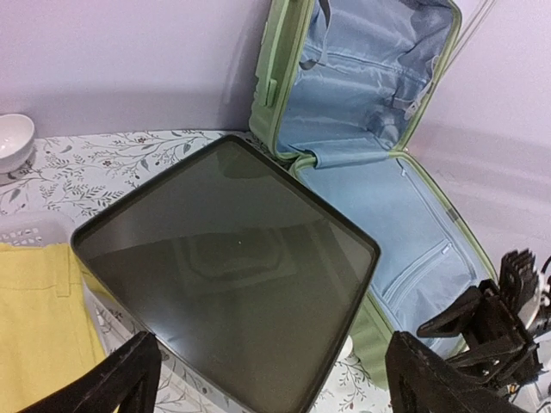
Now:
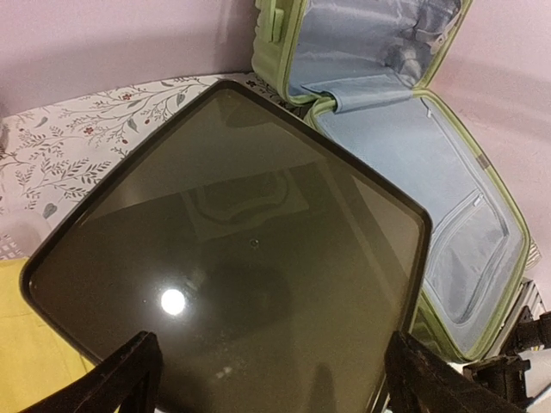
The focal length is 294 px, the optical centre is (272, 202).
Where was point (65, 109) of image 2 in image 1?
[88, 142]
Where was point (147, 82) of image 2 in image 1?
[160, 130]
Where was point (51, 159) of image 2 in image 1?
[72, 181]
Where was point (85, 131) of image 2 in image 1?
[104, 163]
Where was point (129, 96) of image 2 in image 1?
[143, 140]
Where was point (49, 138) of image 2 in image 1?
[72, 163]
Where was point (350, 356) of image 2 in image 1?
[302, 328]
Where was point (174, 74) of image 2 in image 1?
[183, 126]
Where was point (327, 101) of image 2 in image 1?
[308, 157]
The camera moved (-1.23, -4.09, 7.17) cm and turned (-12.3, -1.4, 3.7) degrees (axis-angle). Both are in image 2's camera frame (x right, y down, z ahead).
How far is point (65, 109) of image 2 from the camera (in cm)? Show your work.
In image 1: (88, 142)
Lens distortion: too large to triangulate
Estimated depth ≈ 38.2 cm
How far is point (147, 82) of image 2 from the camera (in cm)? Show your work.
In image 1: (160, 130)
Lens distortion: too large to triangulate
Estimated depth ≈ 46.2 cm
